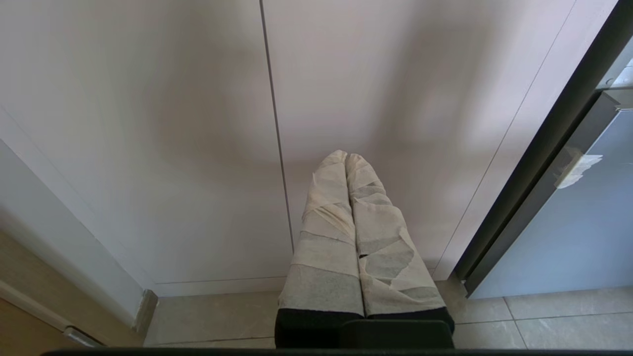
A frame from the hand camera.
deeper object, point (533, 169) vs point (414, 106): point (533, 169)
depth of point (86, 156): 61.3 cm
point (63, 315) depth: 69.4 cm
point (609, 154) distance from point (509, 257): 38.5 cm
